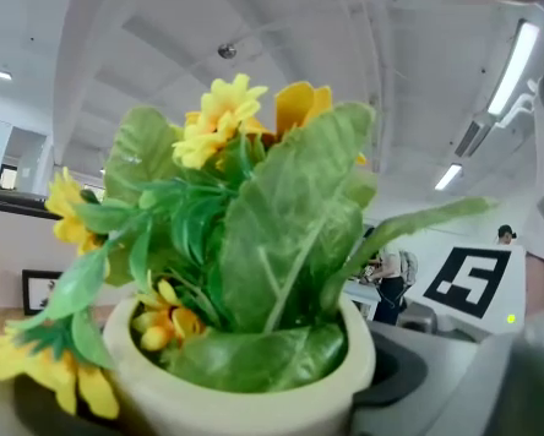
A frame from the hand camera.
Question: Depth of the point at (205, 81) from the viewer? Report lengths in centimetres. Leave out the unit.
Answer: 283.3

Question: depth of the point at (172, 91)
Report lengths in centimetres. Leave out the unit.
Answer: 294.6

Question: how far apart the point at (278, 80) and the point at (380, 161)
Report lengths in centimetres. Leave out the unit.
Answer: 307.6

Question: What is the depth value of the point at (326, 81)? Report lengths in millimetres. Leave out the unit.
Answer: 2712

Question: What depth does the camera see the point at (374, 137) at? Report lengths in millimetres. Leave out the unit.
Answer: 3539

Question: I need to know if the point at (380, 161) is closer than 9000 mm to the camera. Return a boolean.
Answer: true

